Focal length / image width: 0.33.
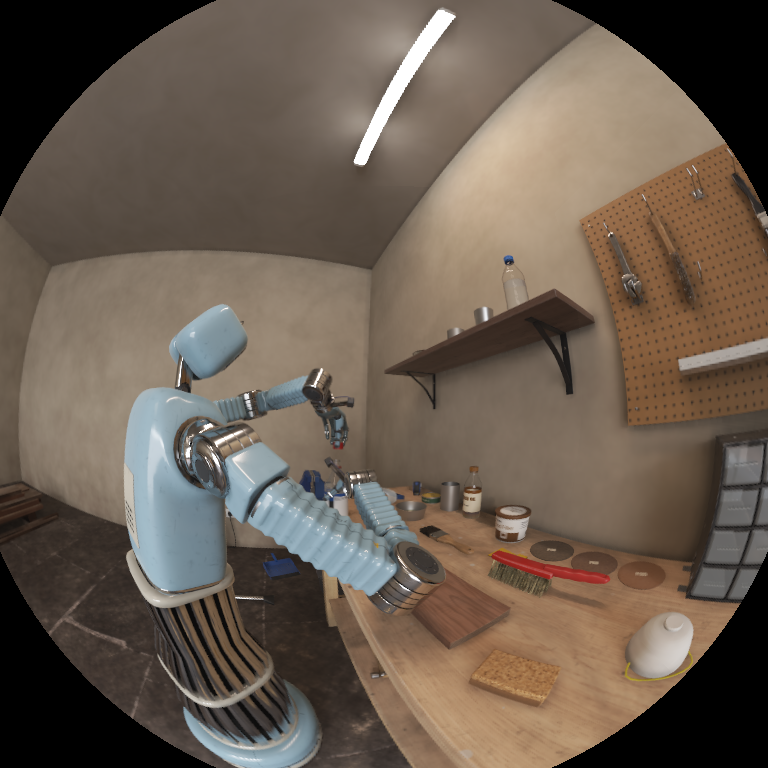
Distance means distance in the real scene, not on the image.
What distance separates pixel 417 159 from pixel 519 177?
84.8 centimetres

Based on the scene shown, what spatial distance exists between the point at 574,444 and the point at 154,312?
313.9 cm

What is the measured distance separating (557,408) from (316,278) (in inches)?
94.72

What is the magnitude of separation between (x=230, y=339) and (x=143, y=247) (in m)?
2.93

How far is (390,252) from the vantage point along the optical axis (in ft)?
6.90

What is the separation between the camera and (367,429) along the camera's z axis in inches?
91.12

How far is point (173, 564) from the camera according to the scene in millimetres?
229

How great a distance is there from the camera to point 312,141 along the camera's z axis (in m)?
1.02

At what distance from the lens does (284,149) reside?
3.419ft

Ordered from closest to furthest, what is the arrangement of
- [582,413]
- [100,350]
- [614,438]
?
[614,438], [582,413], [100,350]

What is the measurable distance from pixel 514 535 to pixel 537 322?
601mm

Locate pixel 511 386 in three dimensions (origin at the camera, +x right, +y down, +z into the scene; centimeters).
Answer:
(46.1, 0.9, 83.4)

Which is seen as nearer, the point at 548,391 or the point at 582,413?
the point at 582,413

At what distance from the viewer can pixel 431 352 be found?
0.92 meters

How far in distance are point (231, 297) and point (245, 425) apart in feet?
7.48

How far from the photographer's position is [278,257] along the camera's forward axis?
2.24 metres

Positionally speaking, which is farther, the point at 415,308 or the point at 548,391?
the point at 415,308

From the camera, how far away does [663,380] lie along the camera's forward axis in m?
0.32

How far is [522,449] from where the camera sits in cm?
75.6

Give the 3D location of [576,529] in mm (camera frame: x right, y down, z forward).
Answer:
(561, 424, 497)

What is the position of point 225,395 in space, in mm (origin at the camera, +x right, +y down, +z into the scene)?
(-1388, 101, 1911)

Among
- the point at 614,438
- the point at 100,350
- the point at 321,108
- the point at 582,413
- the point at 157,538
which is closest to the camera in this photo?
the point at 157,538

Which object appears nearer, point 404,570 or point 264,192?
point 404,570
